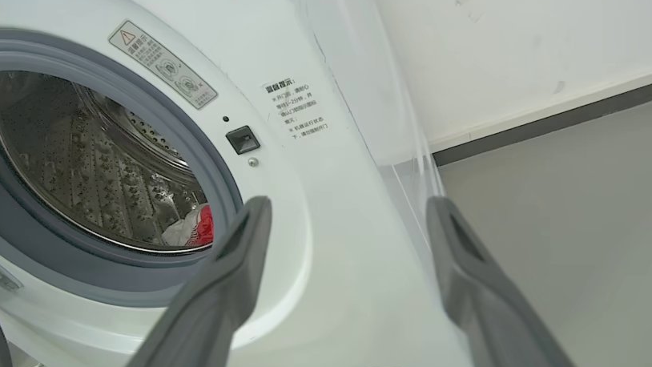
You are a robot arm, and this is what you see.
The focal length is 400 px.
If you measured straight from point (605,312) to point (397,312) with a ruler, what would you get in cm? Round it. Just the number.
35
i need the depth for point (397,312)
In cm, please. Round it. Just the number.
43
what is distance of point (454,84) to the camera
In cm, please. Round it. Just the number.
88
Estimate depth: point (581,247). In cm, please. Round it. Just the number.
65
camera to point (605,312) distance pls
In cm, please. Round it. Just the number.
55
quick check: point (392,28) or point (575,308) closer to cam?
point (575,308)
